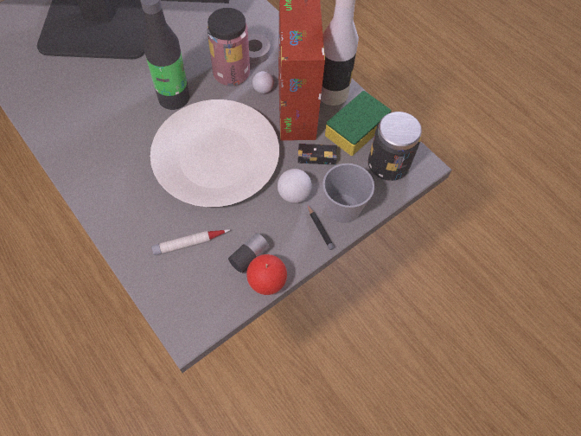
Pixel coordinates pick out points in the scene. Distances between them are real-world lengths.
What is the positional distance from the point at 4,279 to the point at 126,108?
869mm

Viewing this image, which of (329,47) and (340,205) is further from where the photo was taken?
(329,47)

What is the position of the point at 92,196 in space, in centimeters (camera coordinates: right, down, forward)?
(-34.1, -3.7, 95.2)

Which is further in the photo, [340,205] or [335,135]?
[335,135]

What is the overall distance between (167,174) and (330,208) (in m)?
0.287

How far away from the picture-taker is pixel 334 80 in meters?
0.993

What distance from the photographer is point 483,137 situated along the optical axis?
188.4cm

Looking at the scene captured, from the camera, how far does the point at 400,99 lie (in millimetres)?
1952

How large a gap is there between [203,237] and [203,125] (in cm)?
23.1

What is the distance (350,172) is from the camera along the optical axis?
36.08 inches

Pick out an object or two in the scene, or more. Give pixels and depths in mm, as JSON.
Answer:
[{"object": "battery", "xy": [248, 253], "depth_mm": 876}, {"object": "bottle", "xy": [164, 58], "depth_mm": 924}, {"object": "marker", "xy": [186, 241], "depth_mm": 900}, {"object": "cup", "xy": [347, 191], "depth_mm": 955}]

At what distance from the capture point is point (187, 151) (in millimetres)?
994

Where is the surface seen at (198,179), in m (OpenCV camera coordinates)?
(-0.159, -0.067, 0.968)

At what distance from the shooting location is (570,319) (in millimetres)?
1605

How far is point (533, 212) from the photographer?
1759mm

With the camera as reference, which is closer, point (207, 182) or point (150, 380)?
point (207, 182)

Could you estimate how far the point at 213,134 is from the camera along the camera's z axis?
3.322 feet

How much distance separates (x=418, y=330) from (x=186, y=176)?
89.4 cm
